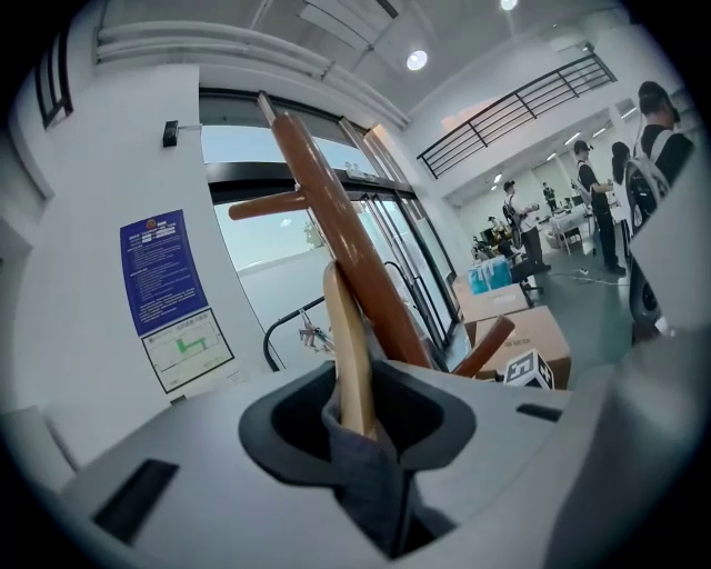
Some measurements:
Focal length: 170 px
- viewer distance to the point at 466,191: 4.08 m
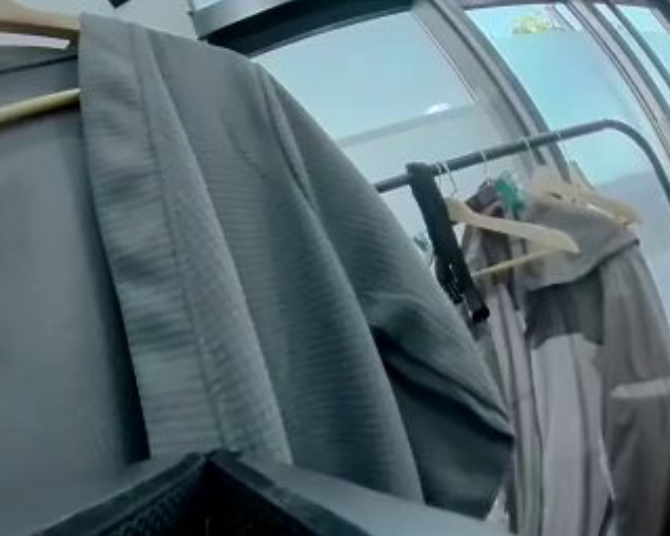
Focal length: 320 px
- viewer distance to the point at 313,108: 1.19 m
